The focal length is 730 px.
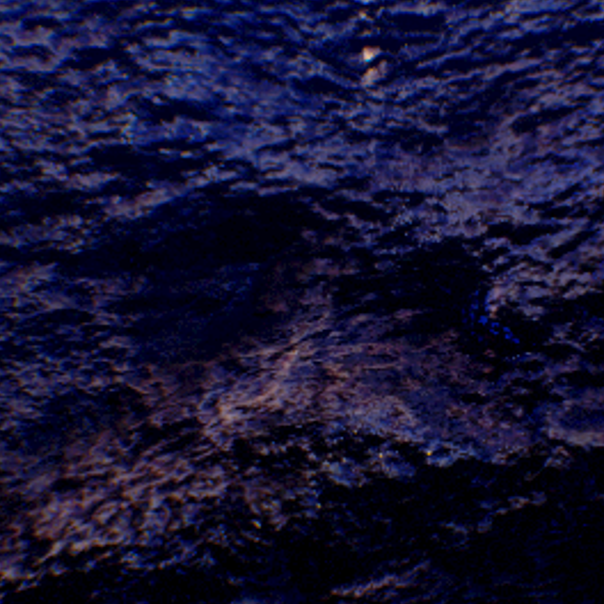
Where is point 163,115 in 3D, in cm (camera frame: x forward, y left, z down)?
(243, 41, -57)

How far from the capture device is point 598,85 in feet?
7.05

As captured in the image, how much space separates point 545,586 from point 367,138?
146cm

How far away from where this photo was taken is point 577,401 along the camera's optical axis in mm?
1660

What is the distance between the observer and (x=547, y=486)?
5.29 feet

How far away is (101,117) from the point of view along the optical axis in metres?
2.43

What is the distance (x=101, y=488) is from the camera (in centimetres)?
189

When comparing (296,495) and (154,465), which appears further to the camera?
(154,465)

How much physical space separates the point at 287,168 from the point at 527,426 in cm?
112

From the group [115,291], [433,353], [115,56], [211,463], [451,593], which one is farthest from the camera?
[115,56]

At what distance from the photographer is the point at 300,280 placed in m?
2.17

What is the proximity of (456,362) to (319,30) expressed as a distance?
136cm

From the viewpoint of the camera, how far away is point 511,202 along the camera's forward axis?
2039 mm

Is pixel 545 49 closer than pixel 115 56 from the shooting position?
Yes

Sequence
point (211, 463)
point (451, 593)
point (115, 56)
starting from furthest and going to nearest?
point (115, 56) → point (211, 463) → point (451, 593)

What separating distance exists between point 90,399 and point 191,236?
55cm

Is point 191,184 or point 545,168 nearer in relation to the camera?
point 545,168

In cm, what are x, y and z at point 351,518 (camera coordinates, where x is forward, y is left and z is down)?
(174, -13, 53)

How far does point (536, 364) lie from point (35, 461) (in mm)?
1359

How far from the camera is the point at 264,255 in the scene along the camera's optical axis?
2218 millimetres

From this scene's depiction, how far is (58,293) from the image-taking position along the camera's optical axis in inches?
87.7

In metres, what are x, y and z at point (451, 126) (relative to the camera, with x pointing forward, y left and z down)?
(2.34, -0.49, -0.55)

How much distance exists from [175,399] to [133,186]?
0.66 m
